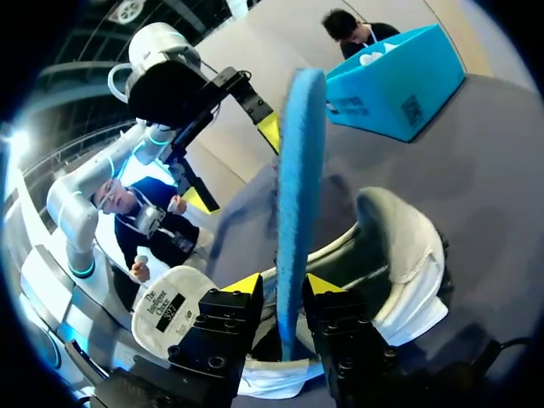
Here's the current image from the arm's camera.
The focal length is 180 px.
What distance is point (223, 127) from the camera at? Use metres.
1.53

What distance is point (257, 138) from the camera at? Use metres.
1.58

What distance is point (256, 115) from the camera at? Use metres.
0.14

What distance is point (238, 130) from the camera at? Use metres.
1.54

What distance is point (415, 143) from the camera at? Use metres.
0.22

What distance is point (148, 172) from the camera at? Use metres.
1.46

